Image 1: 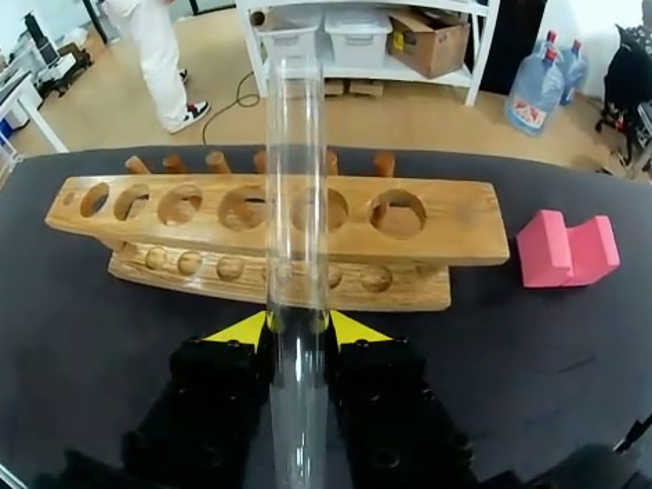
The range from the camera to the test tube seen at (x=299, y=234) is 0.101 m.
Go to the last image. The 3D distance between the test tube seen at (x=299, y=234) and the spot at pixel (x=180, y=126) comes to 1.628 m.
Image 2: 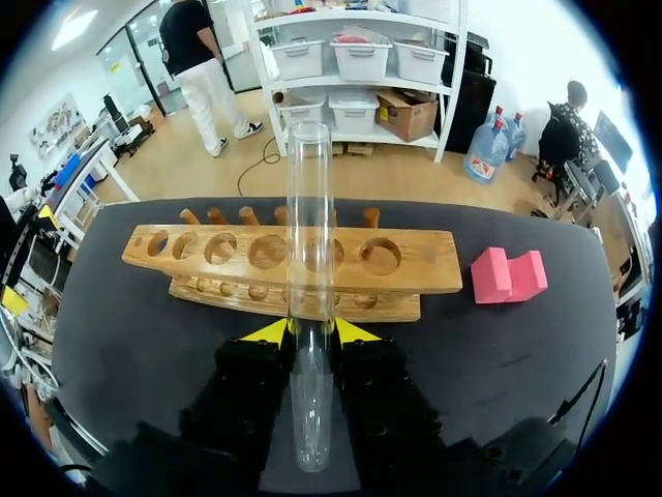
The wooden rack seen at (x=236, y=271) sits 0.112 m from the camera.
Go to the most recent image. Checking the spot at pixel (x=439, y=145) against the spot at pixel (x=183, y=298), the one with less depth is the spot at pixel (x=183, y=298).
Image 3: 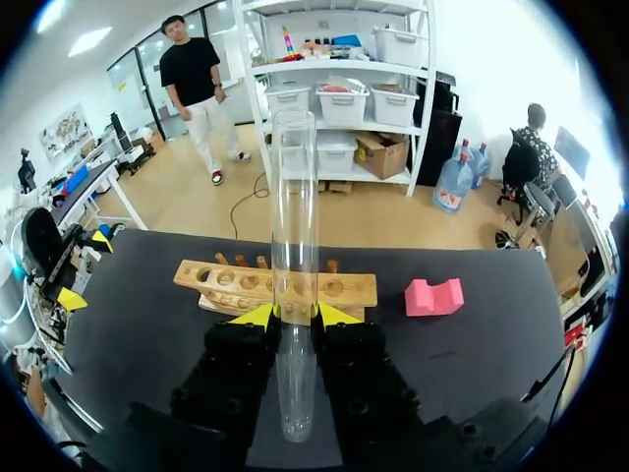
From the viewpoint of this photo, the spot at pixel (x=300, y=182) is 0.103 m away.
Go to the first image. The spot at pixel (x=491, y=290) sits 0.175 m from the camera.
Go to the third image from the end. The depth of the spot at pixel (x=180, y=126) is 1.372 m.
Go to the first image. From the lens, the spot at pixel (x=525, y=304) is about 0.168 m away.
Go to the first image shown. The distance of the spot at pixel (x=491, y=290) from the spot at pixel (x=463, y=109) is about 1.493 m.
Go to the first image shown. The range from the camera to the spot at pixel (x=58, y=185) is 0.238 m.
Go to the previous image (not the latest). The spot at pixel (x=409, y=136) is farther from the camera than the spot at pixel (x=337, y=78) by 0.230 m.
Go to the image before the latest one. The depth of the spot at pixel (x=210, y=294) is 0.182 m.
